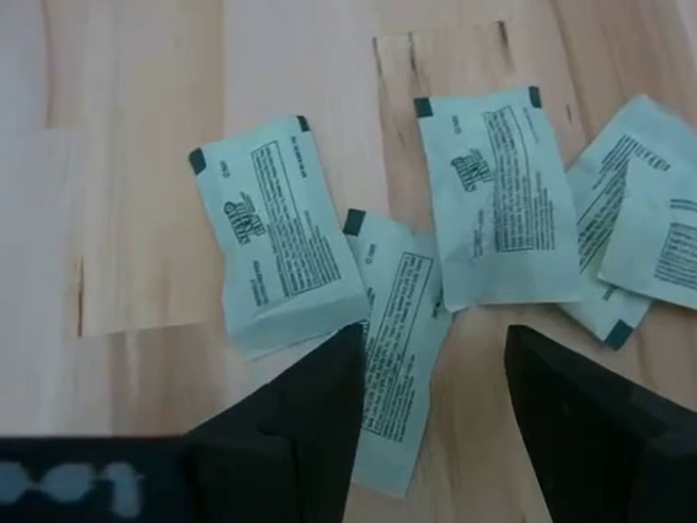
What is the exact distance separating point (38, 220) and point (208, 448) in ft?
0.411

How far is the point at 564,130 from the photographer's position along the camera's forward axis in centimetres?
11.7

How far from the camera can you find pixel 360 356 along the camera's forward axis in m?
0.097

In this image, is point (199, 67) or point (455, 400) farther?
point (199, 67)

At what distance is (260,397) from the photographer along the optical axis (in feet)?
0.237

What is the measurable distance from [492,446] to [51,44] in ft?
0.558

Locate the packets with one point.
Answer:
(487, 196)

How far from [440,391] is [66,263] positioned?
0.102m

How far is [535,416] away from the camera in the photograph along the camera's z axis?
0.085m

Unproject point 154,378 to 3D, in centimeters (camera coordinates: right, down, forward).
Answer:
(-4.6, 2.8, 11.7)

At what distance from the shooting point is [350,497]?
102 mm

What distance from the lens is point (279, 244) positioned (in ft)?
0.393

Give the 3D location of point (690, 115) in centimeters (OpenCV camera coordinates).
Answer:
(8.9, -3.8, 11.3)

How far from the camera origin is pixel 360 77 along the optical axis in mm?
131

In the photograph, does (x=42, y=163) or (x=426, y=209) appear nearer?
(x=426, y=209)

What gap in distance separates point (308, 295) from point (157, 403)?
1.72 inches

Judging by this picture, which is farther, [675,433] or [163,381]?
[163,381]

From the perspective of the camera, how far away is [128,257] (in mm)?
128
